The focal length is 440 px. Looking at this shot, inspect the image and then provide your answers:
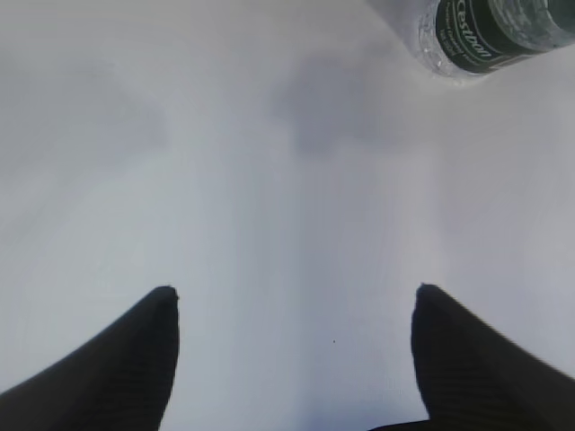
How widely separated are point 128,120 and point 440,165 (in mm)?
198

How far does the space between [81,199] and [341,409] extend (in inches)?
8.31

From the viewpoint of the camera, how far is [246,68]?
0.269m

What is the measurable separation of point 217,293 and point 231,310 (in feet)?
0.046

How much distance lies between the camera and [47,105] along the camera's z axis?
0.832ft

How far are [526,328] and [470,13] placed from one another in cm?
21.5

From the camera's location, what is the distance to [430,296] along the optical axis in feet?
0.359

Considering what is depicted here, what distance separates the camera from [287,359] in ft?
0.936

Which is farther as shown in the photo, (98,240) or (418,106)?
(418,106)

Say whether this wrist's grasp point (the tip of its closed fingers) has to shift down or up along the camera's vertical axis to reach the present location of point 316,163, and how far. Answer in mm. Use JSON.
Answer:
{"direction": "up", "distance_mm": 55}

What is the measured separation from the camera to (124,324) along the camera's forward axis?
95mm

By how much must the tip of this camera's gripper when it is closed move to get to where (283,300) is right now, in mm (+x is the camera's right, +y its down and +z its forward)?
(-5, 32, 162)

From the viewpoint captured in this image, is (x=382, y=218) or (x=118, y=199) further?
(x=382, y=218)

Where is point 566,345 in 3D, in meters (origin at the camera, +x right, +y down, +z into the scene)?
(0.198, 0.102, 0.316)

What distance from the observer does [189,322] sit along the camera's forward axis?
0.899 feet

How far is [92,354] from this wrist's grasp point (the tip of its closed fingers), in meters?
0.054

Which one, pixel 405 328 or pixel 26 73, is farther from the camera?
pixel 405 328

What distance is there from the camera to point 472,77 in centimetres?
27.9

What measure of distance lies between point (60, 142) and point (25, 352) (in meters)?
0.125

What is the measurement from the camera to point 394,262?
29.2 centimetres

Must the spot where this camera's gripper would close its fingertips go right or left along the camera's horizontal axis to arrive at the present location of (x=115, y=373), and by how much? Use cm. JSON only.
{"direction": "left", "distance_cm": 3.3}

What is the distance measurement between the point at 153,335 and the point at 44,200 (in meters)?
0.195

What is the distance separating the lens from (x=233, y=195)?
0.895 ft

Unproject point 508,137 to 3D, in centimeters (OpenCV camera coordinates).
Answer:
(14.7, -4.3, 29.8)

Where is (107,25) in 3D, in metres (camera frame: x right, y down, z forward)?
(-0.103, -0.101, 0.255)
